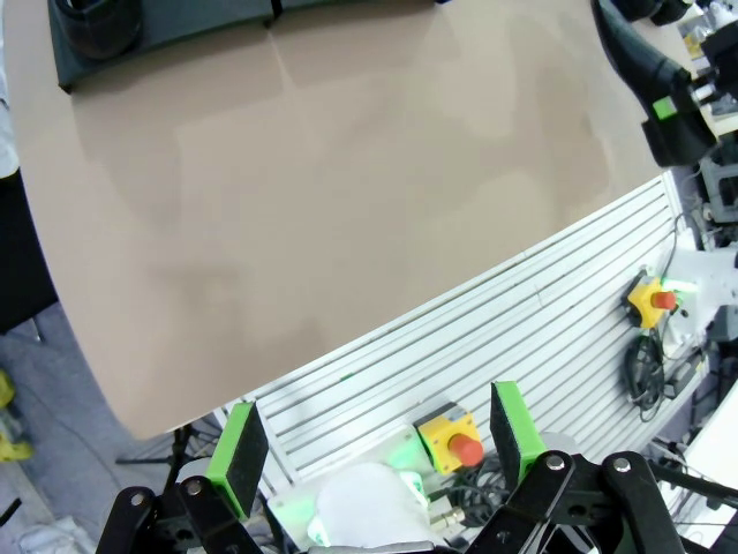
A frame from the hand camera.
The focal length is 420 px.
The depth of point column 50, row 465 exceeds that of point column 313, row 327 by 61.7 cm.
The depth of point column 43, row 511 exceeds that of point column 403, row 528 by 58.7 cm.
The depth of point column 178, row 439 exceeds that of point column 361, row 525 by 41.6 cm.
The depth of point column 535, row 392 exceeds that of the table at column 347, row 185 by 25.4 cm.
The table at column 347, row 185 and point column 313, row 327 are 14.8 cm apart.
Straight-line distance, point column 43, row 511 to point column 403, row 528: 147.0 cm.
